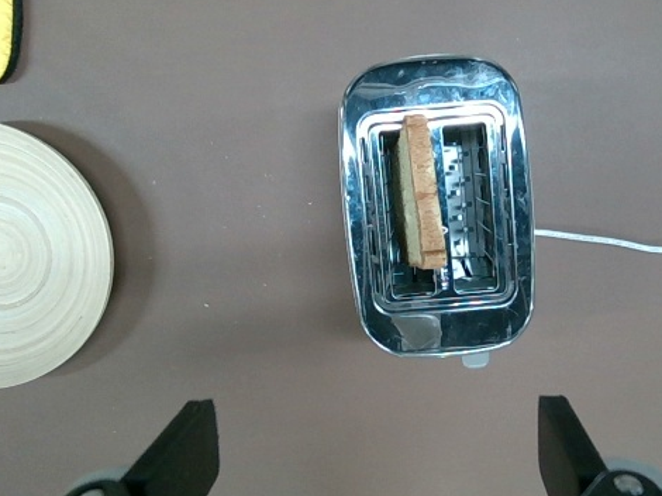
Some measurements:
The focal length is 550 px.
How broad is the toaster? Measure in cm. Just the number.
15.6

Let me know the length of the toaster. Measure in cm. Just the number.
25.0

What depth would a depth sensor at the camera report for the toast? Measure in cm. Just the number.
36.2

